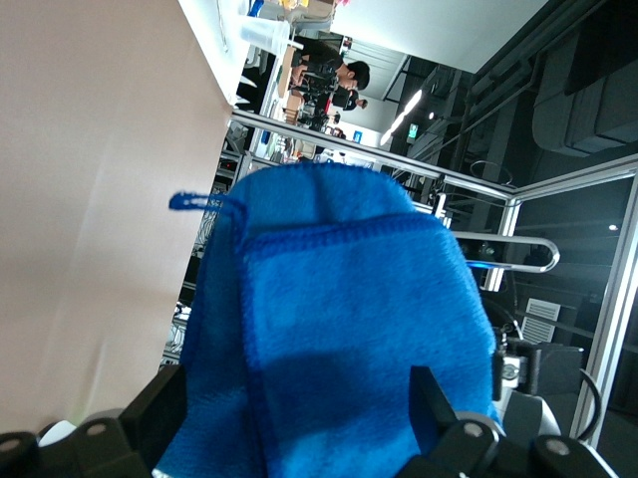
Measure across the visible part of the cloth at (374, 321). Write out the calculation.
Actual size ≈ 12.8 cm
Opposite edges: (188, 321), (486, 321)
Apparent size = 486 - 188 = 298 px
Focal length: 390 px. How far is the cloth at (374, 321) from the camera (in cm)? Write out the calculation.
Depth = focal length * actual size / apparent size = 390 * 12.8 / 298 = 16.8 cm
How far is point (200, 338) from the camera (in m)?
0.155
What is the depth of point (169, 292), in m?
1.319
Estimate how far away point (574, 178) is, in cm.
108.8
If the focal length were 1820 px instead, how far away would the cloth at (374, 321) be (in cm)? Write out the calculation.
Depth = focal length * actual size / apparent size = 1820 * 12.8 / 298 = 78.2 cm
